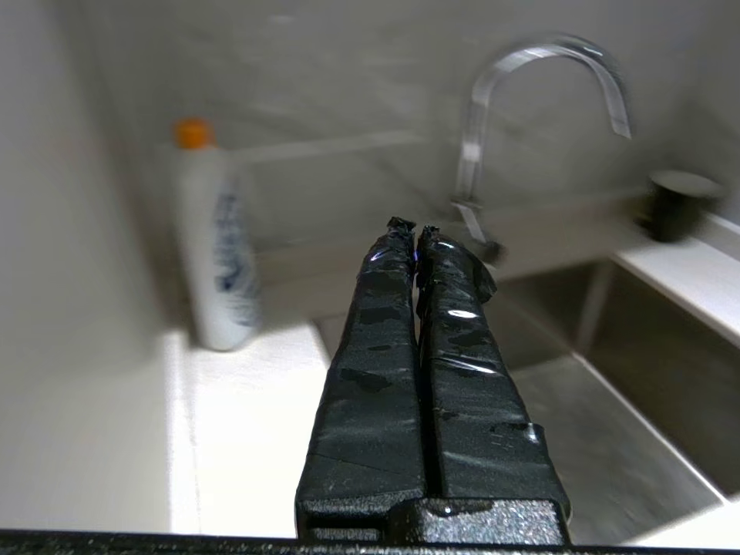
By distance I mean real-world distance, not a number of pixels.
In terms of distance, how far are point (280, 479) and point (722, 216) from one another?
2.491ft

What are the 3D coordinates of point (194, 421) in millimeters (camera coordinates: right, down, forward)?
(-183, 150, 516)

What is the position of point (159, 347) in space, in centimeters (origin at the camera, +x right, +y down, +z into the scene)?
(-22.3, 7.4, 52.5)

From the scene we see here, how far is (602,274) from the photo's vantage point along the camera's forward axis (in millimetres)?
799

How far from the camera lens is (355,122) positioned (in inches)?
25.95

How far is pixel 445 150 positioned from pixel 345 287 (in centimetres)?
24.2

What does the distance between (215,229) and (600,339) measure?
649mm

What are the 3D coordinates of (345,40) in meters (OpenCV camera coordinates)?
(-0.030, -0.284, 0.603)

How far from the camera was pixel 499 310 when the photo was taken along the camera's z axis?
0.78 metres

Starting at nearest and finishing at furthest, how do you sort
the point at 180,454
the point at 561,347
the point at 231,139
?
the point at 180,454 → the point at 231,139 → the point at 561,347

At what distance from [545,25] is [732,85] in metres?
0.30

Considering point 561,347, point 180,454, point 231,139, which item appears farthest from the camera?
point 561,347

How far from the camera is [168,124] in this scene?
1.910ft

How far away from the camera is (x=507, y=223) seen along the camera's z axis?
0.80 meters

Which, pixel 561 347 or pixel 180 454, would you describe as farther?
pixel 561 347

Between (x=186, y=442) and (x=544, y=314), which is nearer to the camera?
(x=186, y=442)

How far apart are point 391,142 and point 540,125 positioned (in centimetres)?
23.6

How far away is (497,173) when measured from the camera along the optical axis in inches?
30.29

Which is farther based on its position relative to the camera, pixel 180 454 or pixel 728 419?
pixel 728 419

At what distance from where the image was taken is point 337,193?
0.70 meters

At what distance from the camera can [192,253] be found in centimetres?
53.3

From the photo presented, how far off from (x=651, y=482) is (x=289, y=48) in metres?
0.74

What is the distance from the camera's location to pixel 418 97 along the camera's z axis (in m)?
0.67
